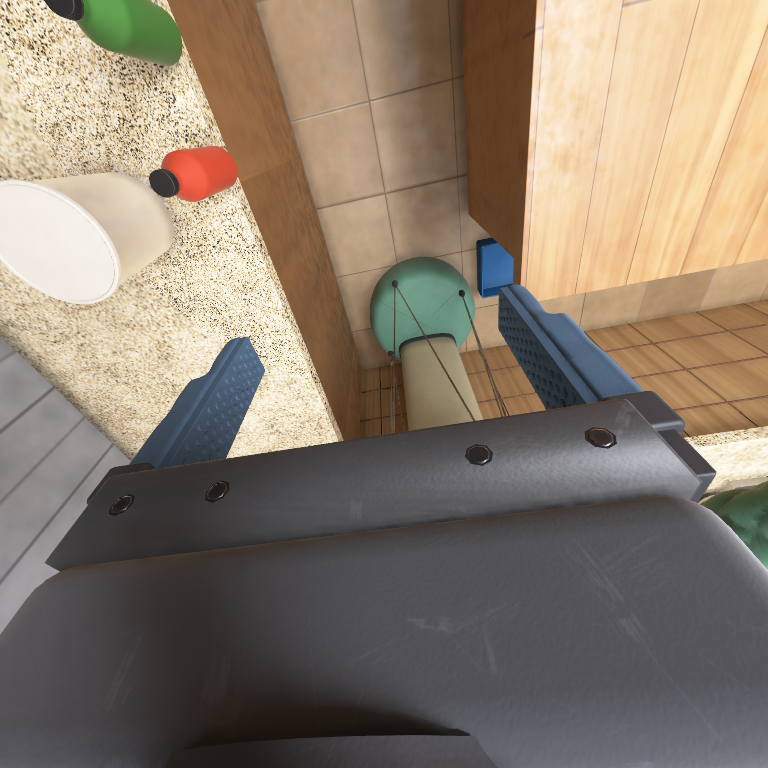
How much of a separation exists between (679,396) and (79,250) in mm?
1986

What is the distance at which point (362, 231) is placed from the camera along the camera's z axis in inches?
61.67

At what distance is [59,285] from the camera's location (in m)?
0.555

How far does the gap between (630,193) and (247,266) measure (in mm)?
877

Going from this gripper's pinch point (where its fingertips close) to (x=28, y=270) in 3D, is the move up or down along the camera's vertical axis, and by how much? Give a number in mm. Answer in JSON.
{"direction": "up", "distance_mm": 160}

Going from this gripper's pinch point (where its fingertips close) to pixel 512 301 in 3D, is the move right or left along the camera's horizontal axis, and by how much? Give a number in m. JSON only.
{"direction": "right", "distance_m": 0.054}

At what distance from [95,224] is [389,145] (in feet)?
4.026

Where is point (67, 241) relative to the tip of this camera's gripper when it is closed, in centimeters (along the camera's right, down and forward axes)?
(-48.2, -19.6, 36.2)

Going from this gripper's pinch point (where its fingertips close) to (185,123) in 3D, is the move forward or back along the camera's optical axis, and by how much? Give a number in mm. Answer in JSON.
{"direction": "forward", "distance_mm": 448}

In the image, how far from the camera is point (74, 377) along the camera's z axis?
0.937m

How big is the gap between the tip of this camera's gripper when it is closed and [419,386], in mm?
1231

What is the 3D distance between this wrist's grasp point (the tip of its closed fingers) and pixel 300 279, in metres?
1.040

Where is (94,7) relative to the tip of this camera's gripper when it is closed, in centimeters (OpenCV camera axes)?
(-33.3, -41.5, 23.7)

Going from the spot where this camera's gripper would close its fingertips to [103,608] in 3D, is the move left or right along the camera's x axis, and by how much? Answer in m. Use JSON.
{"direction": "left", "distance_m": 0.037}

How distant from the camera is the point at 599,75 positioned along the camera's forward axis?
623mm

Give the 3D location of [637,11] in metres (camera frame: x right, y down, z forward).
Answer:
(0.437, -0.641, 0.573)

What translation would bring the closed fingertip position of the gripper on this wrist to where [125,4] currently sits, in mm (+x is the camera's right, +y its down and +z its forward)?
(-315, -447, 262)

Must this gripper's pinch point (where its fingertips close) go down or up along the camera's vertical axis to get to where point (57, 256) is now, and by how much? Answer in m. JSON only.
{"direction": "up", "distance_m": 0.178}

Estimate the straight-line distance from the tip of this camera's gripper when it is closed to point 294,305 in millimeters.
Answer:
913

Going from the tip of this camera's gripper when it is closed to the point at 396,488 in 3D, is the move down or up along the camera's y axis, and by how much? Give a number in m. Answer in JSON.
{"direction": "down", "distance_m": 0.042}
